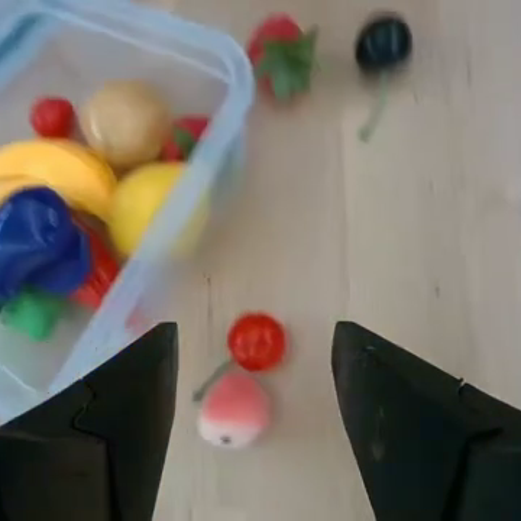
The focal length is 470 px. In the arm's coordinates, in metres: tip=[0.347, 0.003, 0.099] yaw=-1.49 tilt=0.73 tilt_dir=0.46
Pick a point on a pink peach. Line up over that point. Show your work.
Pink peach: at (232, 411)
Spot straight below the gripper: (316, 380)
Gap right in the image ≈ -0.031 m
Gap up in the image ≈ -0.013 m
Image right, in the arm's axes = (cos(yaw), sin(yaw)) = (cos(-1.49), sin(-1.49)) = (0.081, -0.997)
Image up, in the arm's axes = (-sin(yaw), cos(yaw)) = (0.997, 0.081)
Move = gap right · image right + gap up · image up = -0.031 · (0.081, -0.997) + (-0.013) · (0.997, 0.081) = (-0.015, 0.030) m
Target = tip + move = (0.347, 0.003) + (-0.015, 0.030) = (0.332, 0.033) m
Length of the move = √((-0.015)² + 0.030²) = 0.034 m
Already lined up (within 0.02 m)? 0.034 ≥ 0.02, so no
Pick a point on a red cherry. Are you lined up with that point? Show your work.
Red cherry: at (256, 340)
Spot straight below the gripper: (316, 380)
Gap right in the image ≈ -0.021 m
Gap up in the image ≈ 0.016 m
Image right, in the arm's axes = (cos(yaw), sin(yaw)) = (cos(-1.49), sin(-1.49)) = (0.081, -0.997)
Image up, in the arm's axes = (-sin(yaw), cos(yaw)) = (0.997, 0.081)
Move = gap right · image right + gap up · image up = -0.021 · (0.081, -0.997) + 0.016 · (0.997, 0.081) = (0.014, 0.022) m
Target = tip + move = (0.347, 0.003) + (0.014, 0.022) = (0.361, 0.025) m
Length of the move = √(0.014² + 0.022²) = 0.026 m
Lined up (within 0.02 m)? 0.026 ≥ 0.02, so no
